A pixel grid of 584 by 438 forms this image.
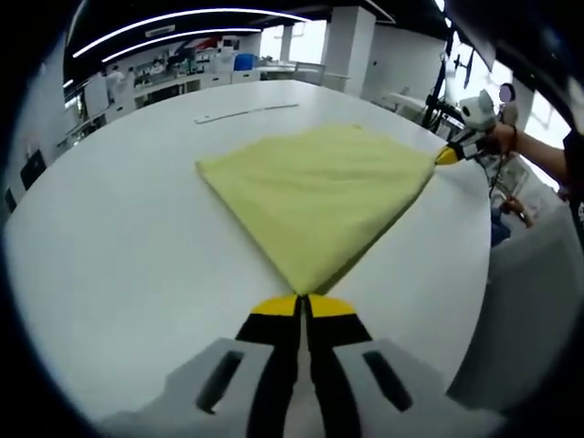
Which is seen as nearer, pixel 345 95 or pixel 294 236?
pixel 294 236

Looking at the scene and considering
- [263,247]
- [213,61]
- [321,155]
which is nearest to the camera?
[263,247]

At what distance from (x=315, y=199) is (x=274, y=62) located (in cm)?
574.7

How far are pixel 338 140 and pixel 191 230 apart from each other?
28.5 cm

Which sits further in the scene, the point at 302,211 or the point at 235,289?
the point at 302,211

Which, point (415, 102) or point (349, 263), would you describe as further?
point (415, 102)

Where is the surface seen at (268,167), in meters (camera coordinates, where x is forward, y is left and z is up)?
(0.241, 0.040, 0.065)

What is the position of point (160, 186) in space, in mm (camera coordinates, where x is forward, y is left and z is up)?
(205, 184, 41)

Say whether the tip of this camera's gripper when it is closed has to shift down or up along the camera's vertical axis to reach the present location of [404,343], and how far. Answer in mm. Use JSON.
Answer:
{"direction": "down", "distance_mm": 47}

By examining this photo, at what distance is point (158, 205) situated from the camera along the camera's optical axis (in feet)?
0.597

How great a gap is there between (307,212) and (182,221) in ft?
0.423

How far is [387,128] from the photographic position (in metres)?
0.470

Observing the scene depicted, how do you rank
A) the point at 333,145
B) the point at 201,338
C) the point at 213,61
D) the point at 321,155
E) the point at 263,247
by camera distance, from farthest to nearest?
the point at 213,61 → the point at 333,145 → the point at 321,155 → the point at 263,247 → the point at 201,338

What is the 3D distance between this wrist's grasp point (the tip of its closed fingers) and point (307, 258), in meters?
0.033

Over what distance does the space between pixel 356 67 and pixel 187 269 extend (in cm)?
453.6

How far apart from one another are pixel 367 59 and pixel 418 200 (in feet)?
15.312

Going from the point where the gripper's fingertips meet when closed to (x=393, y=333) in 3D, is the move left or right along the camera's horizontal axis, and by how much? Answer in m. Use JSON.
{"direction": "right", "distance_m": 0.074}

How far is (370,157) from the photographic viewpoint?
0.294m

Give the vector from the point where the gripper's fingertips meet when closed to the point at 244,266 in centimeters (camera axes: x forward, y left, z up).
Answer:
(2.4, 4.3, 1.1)

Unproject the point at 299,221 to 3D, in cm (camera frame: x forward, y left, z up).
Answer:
(17.7, 0.0, -0.3)

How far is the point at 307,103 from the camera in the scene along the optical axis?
0.538 m

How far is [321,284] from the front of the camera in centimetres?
14.1

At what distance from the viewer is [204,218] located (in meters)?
0.178

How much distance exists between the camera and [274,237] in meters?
0.162

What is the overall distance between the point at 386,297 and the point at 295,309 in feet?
0.290

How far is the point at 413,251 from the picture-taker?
6.90 inches

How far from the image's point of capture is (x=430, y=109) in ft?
2.279
